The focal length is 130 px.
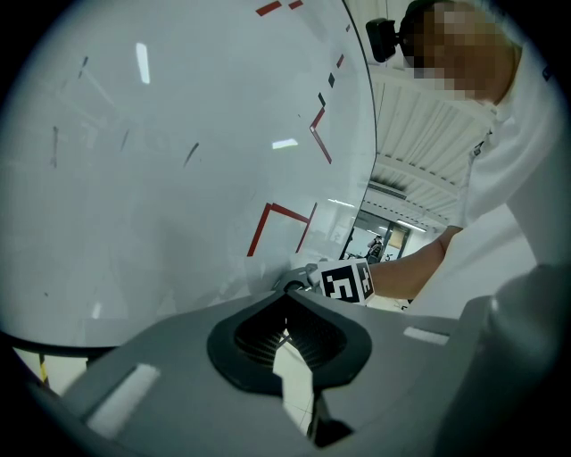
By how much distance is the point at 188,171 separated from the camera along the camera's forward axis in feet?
0.31

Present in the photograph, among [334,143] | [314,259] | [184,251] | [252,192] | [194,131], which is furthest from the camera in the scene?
[314,259]

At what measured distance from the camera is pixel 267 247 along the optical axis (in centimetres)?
21.5

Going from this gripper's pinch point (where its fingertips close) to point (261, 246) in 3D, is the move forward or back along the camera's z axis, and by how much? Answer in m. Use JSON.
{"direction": "forward", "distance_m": 0.093}

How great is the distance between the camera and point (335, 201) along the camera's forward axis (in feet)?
1.27

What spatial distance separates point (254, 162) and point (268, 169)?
22 millimetres

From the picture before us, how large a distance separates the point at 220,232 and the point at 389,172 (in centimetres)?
350.0

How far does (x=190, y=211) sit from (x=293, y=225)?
17.6cm

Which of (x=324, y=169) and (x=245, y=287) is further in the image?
(x=324, y=169)

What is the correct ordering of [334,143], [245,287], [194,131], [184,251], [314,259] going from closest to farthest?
[194,131] < [184,251] < [245,287] < [334,143] < [314,259]

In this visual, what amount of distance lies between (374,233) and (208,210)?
6.12 metres

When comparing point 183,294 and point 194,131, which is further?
point 183,294

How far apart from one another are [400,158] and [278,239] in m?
3.00

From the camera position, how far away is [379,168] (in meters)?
2.48

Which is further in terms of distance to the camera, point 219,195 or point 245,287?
point 245,287

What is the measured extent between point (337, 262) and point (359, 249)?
5.54 m

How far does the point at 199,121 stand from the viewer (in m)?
0.08

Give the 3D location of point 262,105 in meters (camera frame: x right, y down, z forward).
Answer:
(-0.025, -0.133, 0.116)

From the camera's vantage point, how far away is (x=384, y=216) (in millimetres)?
4458

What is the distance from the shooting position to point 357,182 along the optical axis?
1.792 ft

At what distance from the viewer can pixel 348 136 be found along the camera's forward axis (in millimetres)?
311

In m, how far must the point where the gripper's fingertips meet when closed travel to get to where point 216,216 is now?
0.10

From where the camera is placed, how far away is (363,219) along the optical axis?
519.0 centimetres

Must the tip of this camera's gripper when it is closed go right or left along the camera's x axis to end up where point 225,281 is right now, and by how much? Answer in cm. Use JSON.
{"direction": "left", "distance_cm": 9.1}

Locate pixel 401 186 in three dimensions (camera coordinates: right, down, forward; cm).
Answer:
(285.9, -99.4, 263.6)

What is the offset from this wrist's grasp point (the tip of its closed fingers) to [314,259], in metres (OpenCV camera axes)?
(0.087, 0.052, 0.321)

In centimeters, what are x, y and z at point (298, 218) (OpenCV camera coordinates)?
(2.5, -1.8, 25.9)
